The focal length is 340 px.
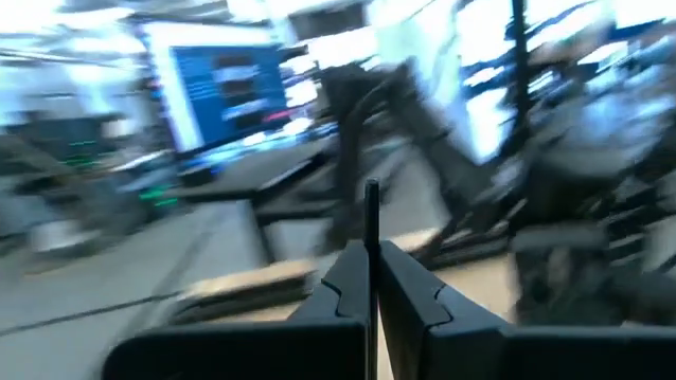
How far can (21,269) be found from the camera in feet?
12.669

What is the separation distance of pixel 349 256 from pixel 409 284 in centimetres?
2.2

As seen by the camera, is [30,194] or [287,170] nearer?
[287,170]

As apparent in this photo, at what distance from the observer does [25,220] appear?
12.715ft

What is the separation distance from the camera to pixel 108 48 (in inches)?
179.44

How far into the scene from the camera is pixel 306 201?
103.3 centimetres

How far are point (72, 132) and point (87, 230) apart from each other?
1190 mm

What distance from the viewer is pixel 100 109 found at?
4.459 m

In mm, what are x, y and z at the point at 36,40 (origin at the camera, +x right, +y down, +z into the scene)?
(-3608, -1789, 4119)

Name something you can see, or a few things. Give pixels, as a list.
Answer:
- thin dark brush [372,215]

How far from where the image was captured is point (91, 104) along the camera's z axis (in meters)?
4.411

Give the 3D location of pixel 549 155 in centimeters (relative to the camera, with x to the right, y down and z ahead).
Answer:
(18.9, -3.1, 30.3)

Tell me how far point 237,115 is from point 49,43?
4.536 m

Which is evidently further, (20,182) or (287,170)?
(20,182)

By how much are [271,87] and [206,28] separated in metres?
0.357

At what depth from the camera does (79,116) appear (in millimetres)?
4269

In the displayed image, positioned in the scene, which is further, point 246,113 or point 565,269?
point 246,113

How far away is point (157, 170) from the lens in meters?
4.849
